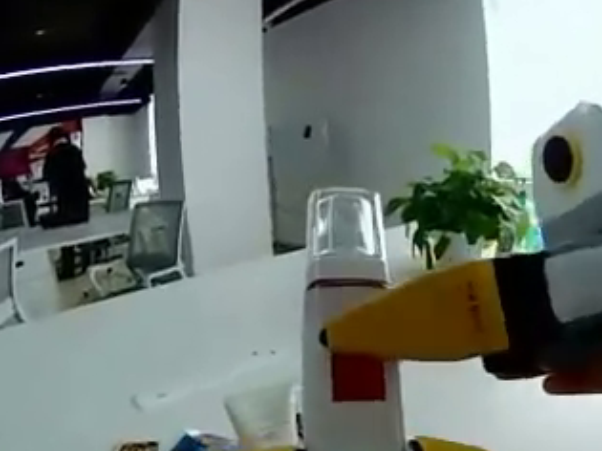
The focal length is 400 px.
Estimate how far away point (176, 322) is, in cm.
85.8
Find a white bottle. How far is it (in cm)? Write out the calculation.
Pixel: (352, 392)
Edges: (302, 374), (395, 369)
Apparent size = √((395 − 302)² + (374 − 369)²) = 93 px
Actual size ≈ 2.7 cm
Depth = focal length × actual size ÷ apparent size = 400 × 2.7 ÷ 93 = 11.6 cm
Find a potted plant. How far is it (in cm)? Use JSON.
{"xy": [463, 211], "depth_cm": 101.0}
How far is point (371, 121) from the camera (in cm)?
306.9
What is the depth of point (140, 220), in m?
2.177
